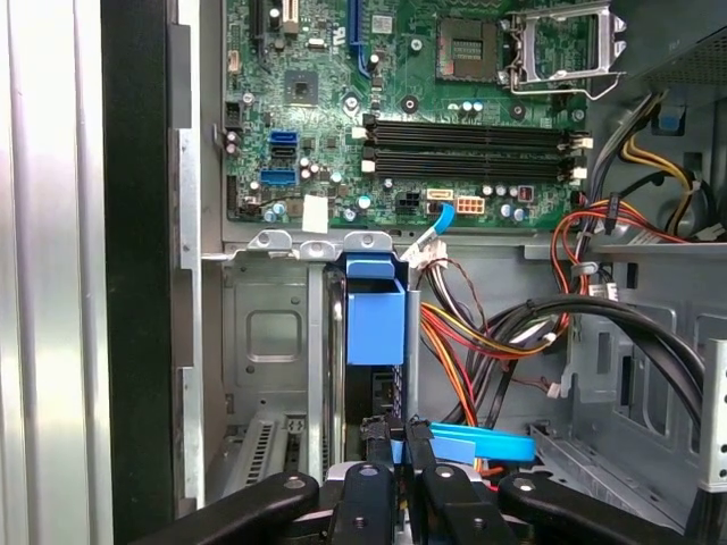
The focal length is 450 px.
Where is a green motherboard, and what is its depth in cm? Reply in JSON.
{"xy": [375, 107], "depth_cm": 29.1}
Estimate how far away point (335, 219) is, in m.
0.295
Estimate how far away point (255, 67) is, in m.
0.283
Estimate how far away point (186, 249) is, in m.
0.143
